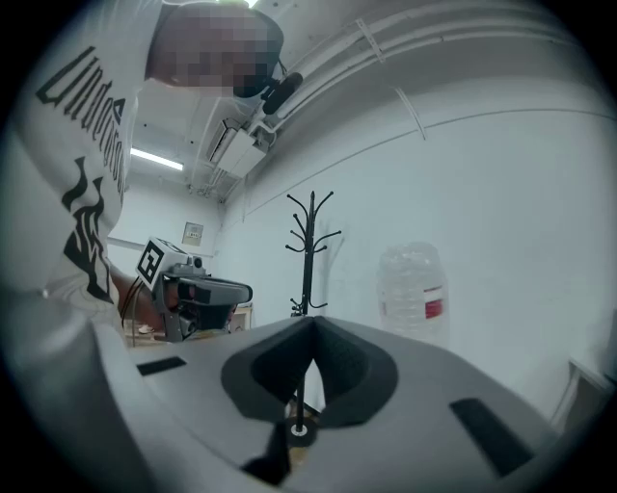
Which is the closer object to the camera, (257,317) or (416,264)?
(416,264)

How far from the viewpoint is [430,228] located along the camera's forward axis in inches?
24.29

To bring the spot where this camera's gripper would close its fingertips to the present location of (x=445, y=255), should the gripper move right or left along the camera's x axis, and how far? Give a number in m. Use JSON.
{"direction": "right", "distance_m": 0.642}

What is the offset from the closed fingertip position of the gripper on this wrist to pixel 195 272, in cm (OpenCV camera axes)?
(-20.6, -0.4, 11.6)

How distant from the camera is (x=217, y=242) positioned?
3.54 m

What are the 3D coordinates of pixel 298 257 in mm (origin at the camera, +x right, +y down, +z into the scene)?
(-115, 108, 1246)

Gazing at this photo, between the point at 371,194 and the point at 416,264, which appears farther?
the point at 371,194

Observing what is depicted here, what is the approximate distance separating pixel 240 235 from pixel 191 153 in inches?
87.39

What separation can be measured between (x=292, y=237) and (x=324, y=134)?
1195mm

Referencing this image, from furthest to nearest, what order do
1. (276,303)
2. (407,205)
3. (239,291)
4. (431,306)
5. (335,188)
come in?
(276,303) > (335,188) > (407,205) > (431,306) > (239,291)

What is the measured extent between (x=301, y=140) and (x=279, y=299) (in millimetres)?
1956

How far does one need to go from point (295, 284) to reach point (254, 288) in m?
0.78

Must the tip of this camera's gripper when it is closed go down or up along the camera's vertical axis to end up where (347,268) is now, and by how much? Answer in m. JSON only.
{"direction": "down", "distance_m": 0.095}

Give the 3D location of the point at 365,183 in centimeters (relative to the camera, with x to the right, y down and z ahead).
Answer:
(37.4, -42.7, 93.0)

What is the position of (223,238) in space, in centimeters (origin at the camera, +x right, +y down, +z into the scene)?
(-214.6, -16.4, 321.7)

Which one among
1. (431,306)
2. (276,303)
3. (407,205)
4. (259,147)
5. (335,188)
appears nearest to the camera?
(431,306)

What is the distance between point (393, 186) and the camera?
789 mm

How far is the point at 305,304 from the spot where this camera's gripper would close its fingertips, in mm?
745

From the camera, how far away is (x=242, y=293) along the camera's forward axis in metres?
0.20

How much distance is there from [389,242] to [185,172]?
14.019 feet

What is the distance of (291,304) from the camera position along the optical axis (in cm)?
118.5

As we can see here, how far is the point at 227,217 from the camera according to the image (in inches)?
132.44

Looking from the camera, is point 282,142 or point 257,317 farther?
point 282,142

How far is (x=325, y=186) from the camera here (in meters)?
1.20

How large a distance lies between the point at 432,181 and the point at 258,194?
221.3 centimetres

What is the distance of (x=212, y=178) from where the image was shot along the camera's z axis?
2862 mm

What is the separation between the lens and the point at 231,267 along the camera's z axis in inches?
94.45
